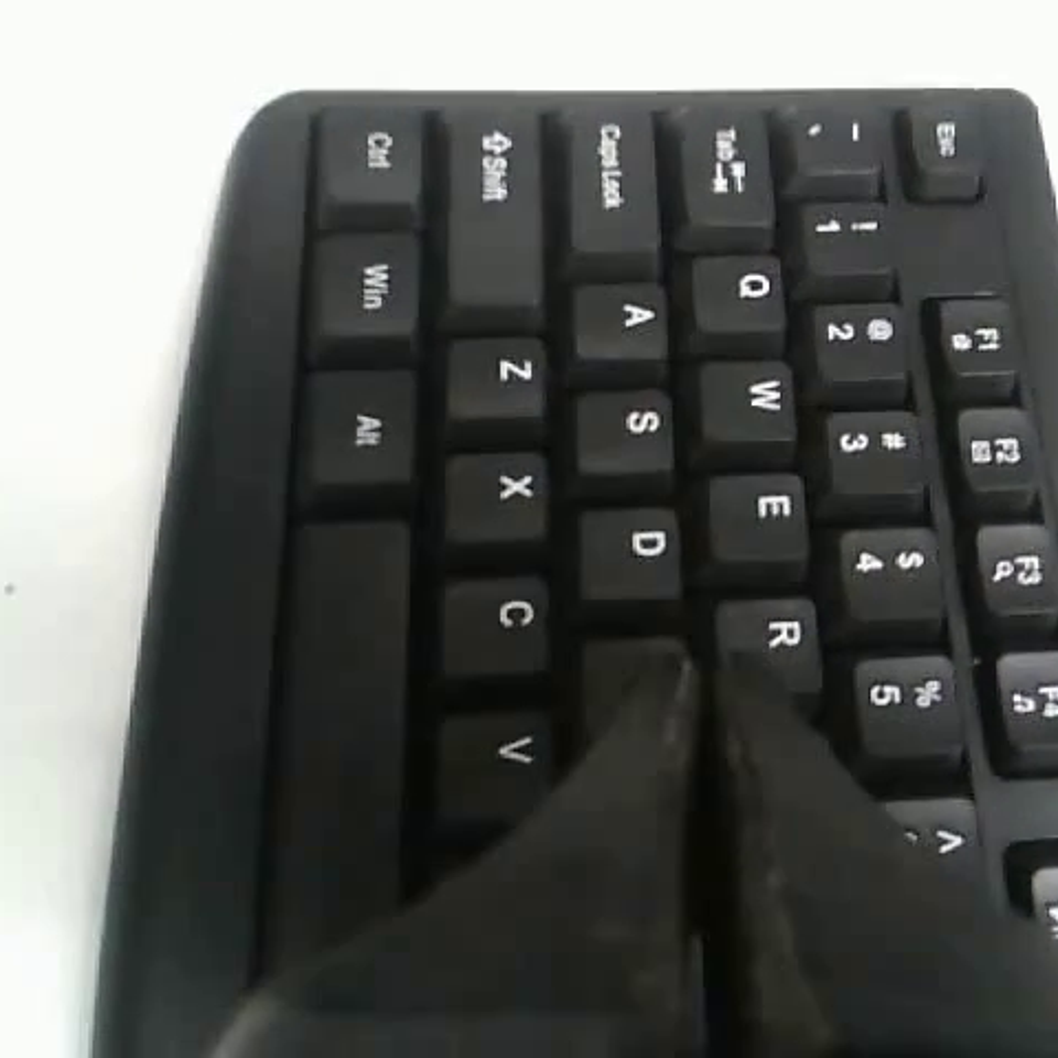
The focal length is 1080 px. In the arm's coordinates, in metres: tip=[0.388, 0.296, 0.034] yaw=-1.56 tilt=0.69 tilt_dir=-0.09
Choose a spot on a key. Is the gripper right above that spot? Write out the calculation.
Key: pixel (494, 292)
Where the gripper would land: (681, 800)
Error right in the picture ≈ -0.030 m
Error up in the picture ≈ 0.075 m
Picture right, in the arm's axes = (cos(yaw), sin(yaw)) = (cos(-1.56), sin(-1.56)) = (0.011, -1.000)
Picture up, in the arm's axes = (-sin(yaw), cos(yaw)) = (1.000, 0.011)
Move = error right · picture right + error up · picture up = -0.030 · (0.011, -1.000) + 0.075 · (1.000, 0.011) = (0.075, 0.031) m
Target = tip + move = (0.388, 0.296) + (0.075, 0.031) = (0.463, 0.327) m
Distance to move = √(0.075² + 0.031²) = 0.081 m
Lined up (within 0.02 m)? 0.081 ≥ 0.02, so no
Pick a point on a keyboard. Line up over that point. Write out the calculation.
Keyboard: pixel (567, 380)
Where the gripper would land: (681, 800)
Error right in the picture ≈ -0.018 m
Error up in the picture ≈ 0.062 m
Picture right, in the arm's axes = (cos(yaw), sin(yaw)) = (cos(-1.56), sin(-1.56)) = (0.011, -1.000)
Picture up, in the arm's axes = (-sin(yaw), cos(yaw)) = (1.000, 0.011)
Move = error right · picture right + error up · picture up = -0.018 · (0.011, -1.000) + 0.062 · (1.000, 0.011) = (0.062, 0.019) m
Target = tip + move = (0.388, 0.296) + (0.062, 0.019) = (0.450, 0.315) m
Distance to move = √(0.062² + 0.019²) = 0.065 m
Already lined up (within 0.02 m)? 0.065 ≥ 0.02, so no
